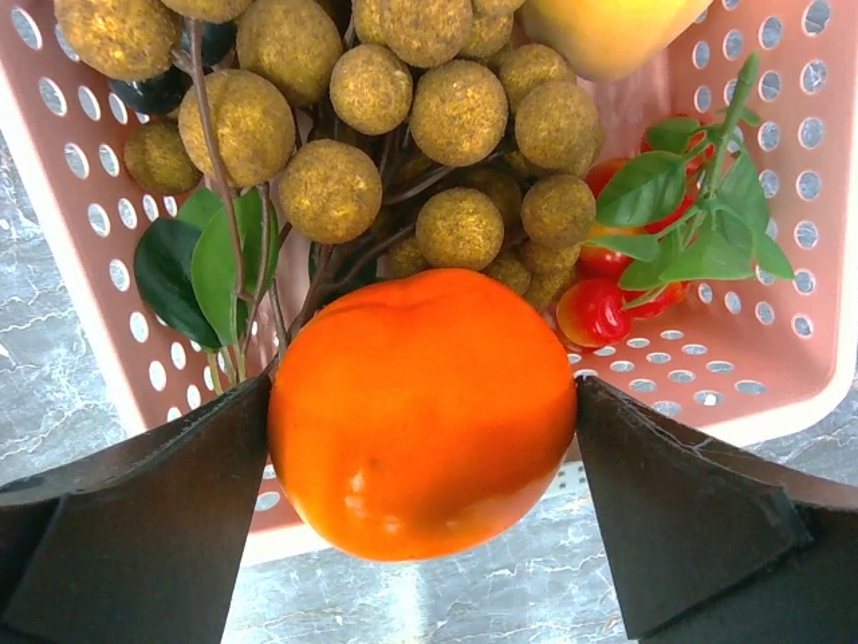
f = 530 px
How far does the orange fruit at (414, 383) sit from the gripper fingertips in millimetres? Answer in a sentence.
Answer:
Measured at the fingertips, my distance to the orange fruit at (414, 383) is 39 mm.
